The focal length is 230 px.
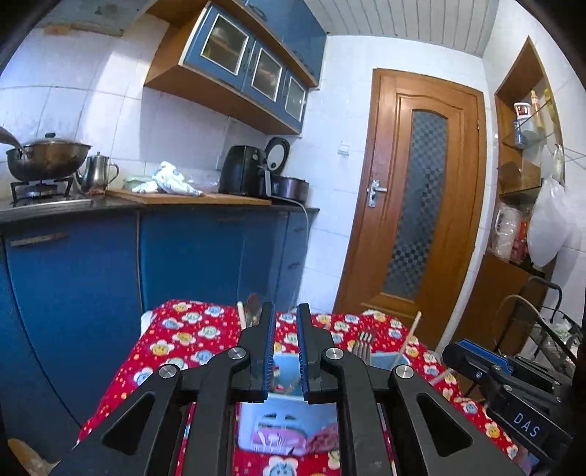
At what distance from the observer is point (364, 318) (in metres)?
0.52

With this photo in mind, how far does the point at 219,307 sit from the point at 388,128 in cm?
145.3

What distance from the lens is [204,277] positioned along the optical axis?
763mm

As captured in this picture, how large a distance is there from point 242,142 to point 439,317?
1.83 m

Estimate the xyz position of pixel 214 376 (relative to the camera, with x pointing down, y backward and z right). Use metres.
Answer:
(0.041, -0.063, -0.024)

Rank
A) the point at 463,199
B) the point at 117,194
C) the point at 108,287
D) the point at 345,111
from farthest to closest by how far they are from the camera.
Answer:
1. the point at 345,111
2. the point at 463,199
3. the point at 117,194
4. the point at 108,287

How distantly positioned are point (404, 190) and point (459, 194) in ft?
1.29

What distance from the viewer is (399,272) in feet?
4.49

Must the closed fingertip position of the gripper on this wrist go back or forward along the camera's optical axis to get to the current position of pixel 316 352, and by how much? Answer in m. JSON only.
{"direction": "back", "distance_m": 0.051}

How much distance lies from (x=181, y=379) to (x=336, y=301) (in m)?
1.60

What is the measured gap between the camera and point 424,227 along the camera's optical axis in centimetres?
125.5

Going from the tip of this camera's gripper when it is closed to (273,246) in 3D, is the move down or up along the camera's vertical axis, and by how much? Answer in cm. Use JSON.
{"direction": "up", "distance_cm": 5.8}

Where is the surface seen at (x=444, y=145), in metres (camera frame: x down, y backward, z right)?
(-0.686, -1.098, 1.018)

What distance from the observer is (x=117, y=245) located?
0.44m

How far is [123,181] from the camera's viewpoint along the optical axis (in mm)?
765

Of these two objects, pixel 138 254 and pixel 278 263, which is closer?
pixel 138 254

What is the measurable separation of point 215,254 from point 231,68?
85.6 cm

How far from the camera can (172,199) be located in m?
0.53

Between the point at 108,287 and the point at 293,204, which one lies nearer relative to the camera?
the point at 108,287

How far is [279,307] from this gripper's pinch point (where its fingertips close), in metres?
1.39

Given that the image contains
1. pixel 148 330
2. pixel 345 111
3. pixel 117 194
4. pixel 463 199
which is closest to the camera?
pixel 148 330

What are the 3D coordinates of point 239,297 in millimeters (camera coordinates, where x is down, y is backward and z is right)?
(215, -1007, -221)

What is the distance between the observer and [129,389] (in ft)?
0.66

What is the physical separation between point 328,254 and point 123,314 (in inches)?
52.53

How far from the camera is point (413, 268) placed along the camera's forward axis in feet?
4.35

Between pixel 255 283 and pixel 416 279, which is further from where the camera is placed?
pixel 416 279

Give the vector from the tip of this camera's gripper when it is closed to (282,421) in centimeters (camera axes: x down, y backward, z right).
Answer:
(11.9, -3.0, -0.5)
